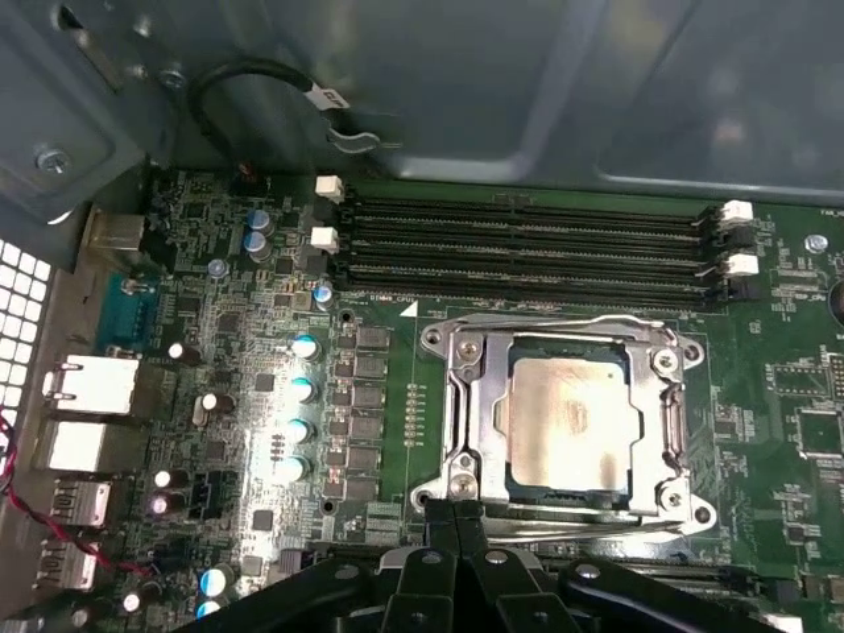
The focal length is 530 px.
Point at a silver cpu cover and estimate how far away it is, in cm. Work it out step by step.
Position in the image: (584, 425)
Edge pixels: (562, 537), (564, 321)
Apparent size = √((564 − 562)² + (537 − 321)²) = 216 px
Physical size ≈ 7.4 cm
Distance = focal length × physical size / apparent size = 530 × 7.4 / 216 = 18.2 cm
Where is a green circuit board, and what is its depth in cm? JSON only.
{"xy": [766, 392], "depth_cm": 18.6}
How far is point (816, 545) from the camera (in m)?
0.174
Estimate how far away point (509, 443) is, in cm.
17.5
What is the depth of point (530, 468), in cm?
17.2
